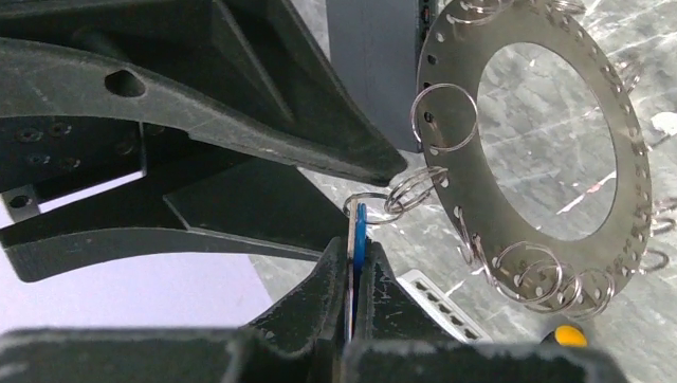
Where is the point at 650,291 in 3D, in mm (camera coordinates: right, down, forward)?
(188, 61, 258)

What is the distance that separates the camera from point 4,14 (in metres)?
0.118

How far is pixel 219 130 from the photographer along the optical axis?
0.133 metres

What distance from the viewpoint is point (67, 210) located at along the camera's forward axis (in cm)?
16.3

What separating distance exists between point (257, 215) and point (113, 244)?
0.050 metres

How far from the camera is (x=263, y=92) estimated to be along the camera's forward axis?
0.469 ft

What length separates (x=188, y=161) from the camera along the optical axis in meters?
0.188

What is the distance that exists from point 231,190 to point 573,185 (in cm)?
21.5

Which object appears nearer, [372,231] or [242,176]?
[242,176]

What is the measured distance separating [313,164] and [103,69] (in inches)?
2.35

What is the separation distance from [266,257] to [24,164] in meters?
0.545

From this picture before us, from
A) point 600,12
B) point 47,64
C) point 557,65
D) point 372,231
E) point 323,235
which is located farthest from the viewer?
point 372,231

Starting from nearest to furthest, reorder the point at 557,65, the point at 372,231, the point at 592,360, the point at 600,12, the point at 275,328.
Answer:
the point at 592,360 < the point at 275,328 < the point at 600,12 < the point at 557,65 < the point at 372,231

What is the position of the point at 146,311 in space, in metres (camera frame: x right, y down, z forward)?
(-0.257, 0.162, 0.642)

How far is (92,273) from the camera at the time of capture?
642 millimetres

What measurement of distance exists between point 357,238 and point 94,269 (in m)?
0.622

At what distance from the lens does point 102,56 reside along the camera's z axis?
122mm

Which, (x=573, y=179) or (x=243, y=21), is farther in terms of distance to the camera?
(x=573, y=179)

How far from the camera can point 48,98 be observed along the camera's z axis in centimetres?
12.3

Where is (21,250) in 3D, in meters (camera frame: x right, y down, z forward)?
(-0.101, 0.019, 0.156)

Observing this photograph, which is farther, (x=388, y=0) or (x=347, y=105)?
(x=388, y=0)

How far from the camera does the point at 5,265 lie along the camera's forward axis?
1.997ft

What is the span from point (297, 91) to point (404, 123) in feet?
0.690
